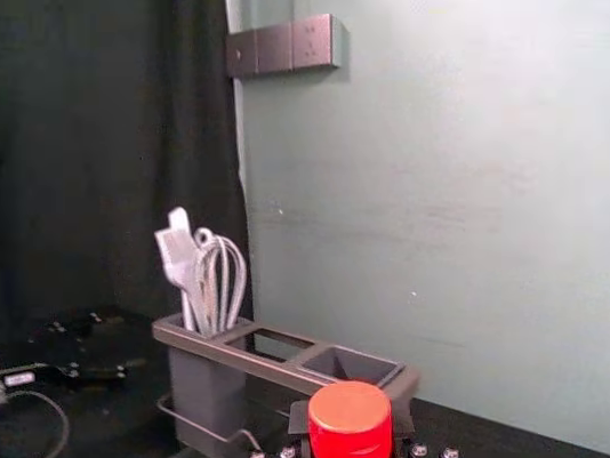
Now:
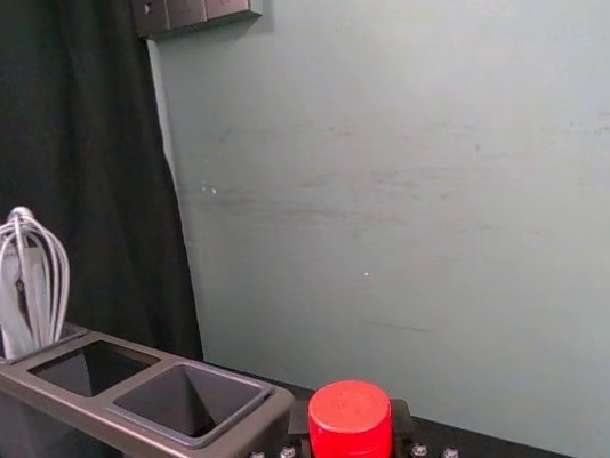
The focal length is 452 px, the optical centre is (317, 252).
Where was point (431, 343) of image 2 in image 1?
[470, 359]
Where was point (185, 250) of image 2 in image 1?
[249, 262]
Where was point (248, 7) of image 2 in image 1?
[330, 60]
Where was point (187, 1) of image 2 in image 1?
[277, 51]
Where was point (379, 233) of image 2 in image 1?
[430, 259]
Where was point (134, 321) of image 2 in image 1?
hidden
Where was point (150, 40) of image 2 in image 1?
[236, 79]
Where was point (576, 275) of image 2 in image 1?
[605, 307]
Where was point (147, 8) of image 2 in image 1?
[239, 54]
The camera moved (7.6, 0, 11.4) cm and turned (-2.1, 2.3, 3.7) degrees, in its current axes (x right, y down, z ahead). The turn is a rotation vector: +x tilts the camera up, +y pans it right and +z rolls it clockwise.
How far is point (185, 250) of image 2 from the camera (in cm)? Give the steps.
Match in image 1: (249, 262)
Lens distortion: small
With the camera's turn undone = (249, 262) rotated by (2.1, -2.3, -3.7) degrees = (231, 250)
Disparity in x = 231 − 185 = 46 px
Pixels from centre = 231 − 317 = -86 px
Depth = (focal length × move right − pixels from centre × move ahead) / disparity = (452 × 7.6 − (-86) × 11.4) / 46 = (3435.2 − (-980.4)) / 46 = 4415.6 / 46 = 96.0 cm
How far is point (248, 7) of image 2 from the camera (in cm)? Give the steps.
Match in image 1: (330, 60)
Lens distortion: small
With the camera's turn undone = (330, 60) rotated by (2.1, -2.3, -3.7) degrees = (299, 40)
Disparity in x = 299 − 248 = 51 px
Pixels from centre = 299 − 317 = -18 px
Depth = (focal length × move right − pixels from centre × move ahead) / disparity = (452 × 7.6 − (-18) × 11.4) / 51 = (3435.2 − (-205.2)) / 51 = 3640.4 / 51 = 71.4 cm
